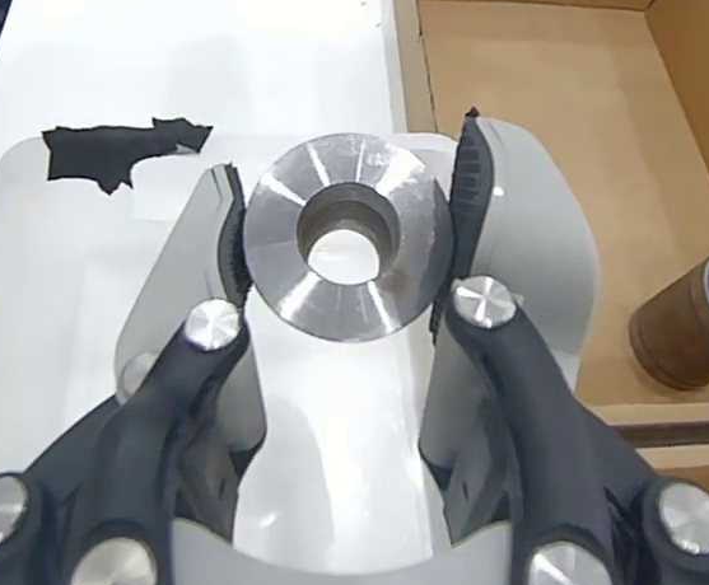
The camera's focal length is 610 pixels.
(1) How far would I have to move to get from the surface at (611, 261) to the surface at (609, 64) in a straight line in cm? Round it. Return JSON.
Solution: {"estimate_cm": 16}
(2) How far would I have to move to get from the surface at (511, 424) to the surface at (23, 268) in a straight line in cm? Round it. Return JSON.
Solution: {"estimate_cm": 25}
(3) How far would I have to move to get from the surface at (359, 476) to the surface at (499, 345) in a straight line in cm? Round it. Return JSON.
Solution: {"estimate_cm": 23}
(4) Please report how much more distance separates the camera from the surface at (611, 261) than from the surface at (359, 476). I need it in cm. Round it. Return JSON.
Solution: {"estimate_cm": 5}
(5) So how far away from us is the surface at (511, 424) in this picture in cm? Round it. Return JSON.
Solution: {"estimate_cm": 8}
(6) What's the camera depth reading for the surface at (499, 345) in cm? Round it. Return JSON.
Solution: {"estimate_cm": 9}
(7) Verify: the surface at (23, 268) has smaller depth from the camera than the surface at (609, 64). Return JSON.
Solution: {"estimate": true}
(8) Quick one: depth of the surface at (652, 427) in cm? Round it. Return JSON.
Solution: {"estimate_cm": 26}
